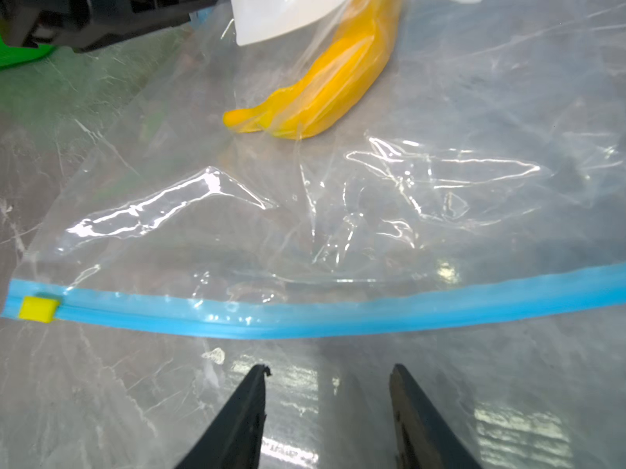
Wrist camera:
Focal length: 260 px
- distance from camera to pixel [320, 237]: 15 cm
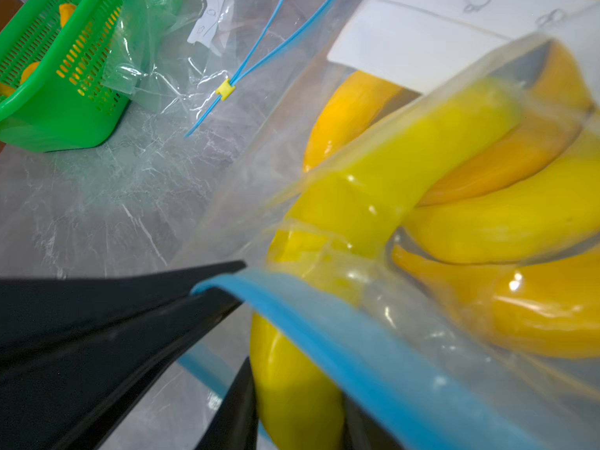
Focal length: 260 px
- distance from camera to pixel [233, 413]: 7 cm
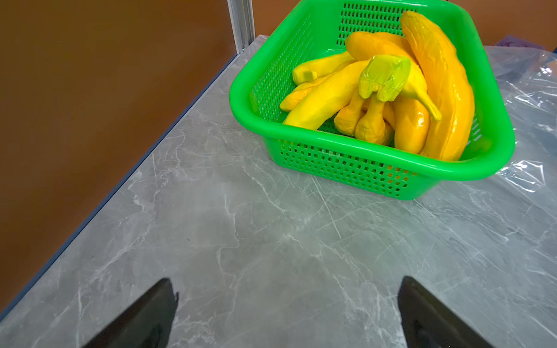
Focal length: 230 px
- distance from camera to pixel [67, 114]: 26 cm
